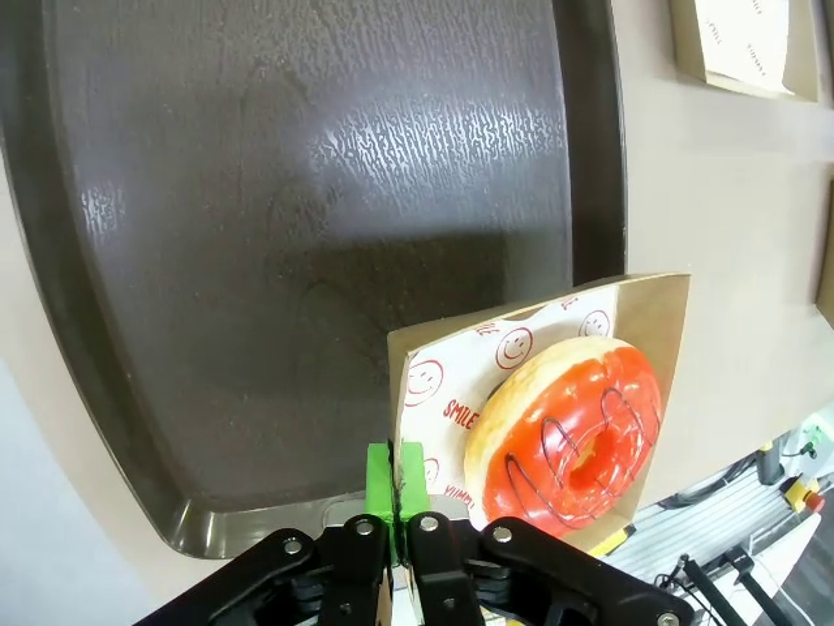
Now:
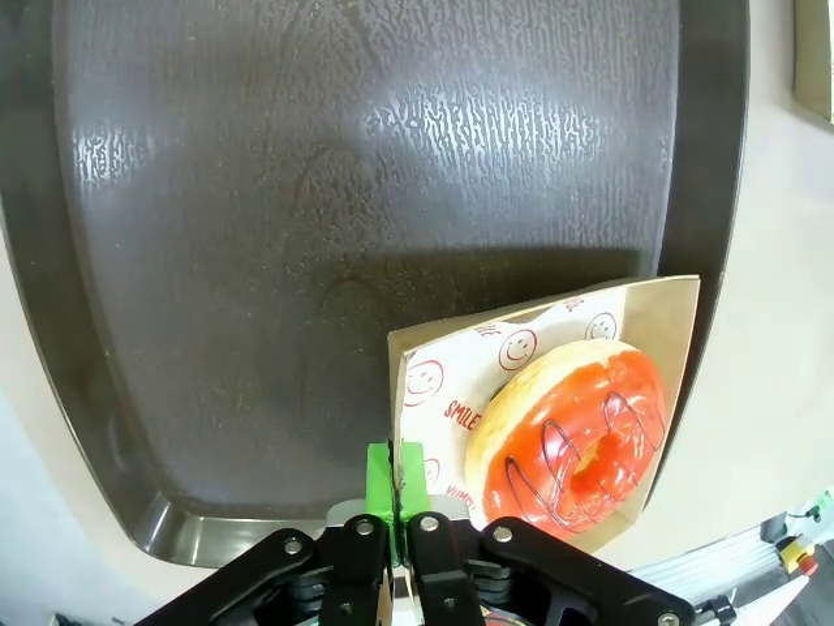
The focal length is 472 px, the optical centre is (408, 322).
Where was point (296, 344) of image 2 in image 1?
[285, 343]
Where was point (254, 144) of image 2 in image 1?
[230, 188]
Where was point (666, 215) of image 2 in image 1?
[571, 191]
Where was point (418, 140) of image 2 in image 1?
[356, 166]
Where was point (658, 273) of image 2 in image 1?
[574, 239]
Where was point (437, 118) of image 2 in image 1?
[367, 147]
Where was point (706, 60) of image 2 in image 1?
[582, 57]
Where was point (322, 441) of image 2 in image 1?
[318, 424]
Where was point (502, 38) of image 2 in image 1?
[409, 75]
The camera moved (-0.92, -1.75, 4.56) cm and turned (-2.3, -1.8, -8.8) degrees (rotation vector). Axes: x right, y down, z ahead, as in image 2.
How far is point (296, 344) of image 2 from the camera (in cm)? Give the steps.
In image 1: (285, 343)
Lens distortion: small
With the camera's turn undone = (285, 343) rotated by (2.3, 1.8, 8.8) degrees = (300, 306)
Shift in y = 306 − 344 = -38 px
Pixels from centre = 306 − 322 = -16 px
Depth = (focal length × move down − pixels from centre × move ahead) / shift = (472 × (-1.75) − (-16) × 4.56) / (-38) = (-826 − (-72.96)) / (-38) = -753.04 / (-38) = 19.8 cm
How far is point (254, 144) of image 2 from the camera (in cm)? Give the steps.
In image 1: (230, 188)
Lens distortion: too large to triangulate
Depth ≈ 15.5 cm
